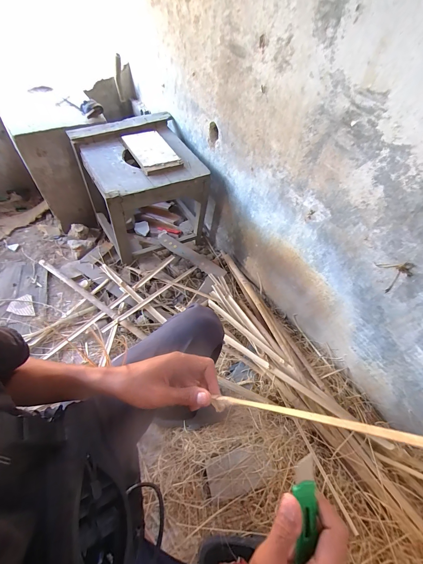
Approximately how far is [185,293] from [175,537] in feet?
2.561

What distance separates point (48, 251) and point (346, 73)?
1.300 metres

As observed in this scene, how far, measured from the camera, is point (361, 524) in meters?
0.673

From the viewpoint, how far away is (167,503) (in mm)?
722

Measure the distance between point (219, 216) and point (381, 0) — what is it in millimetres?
827

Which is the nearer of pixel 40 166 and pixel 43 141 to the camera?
pixel 43 141

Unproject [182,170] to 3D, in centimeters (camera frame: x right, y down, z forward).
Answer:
(-11.7, -44.6, 100.1)

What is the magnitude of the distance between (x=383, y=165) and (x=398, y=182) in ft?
0.159

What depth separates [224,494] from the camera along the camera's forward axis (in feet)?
2.306

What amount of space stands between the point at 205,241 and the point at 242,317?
1.714 feet

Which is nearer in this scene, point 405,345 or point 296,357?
point 405,345

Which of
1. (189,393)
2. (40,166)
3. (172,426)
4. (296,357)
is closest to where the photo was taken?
(189,393)

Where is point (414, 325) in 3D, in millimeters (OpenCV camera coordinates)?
(520, 112, 643)

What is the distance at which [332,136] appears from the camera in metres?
0.613

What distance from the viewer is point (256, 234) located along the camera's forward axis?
1030 mm

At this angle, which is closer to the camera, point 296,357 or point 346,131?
point 346,131

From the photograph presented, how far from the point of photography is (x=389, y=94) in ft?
1.597

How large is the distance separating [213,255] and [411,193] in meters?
0.894

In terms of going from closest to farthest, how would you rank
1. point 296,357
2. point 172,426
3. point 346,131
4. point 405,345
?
point 346,131 → point 405,345 → point 172,426 → point 296,357

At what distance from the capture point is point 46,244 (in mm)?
1212

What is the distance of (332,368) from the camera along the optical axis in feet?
3.020

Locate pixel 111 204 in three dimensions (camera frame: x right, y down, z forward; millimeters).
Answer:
(-363, -282, 908)

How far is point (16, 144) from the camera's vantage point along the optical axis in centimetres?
104.5
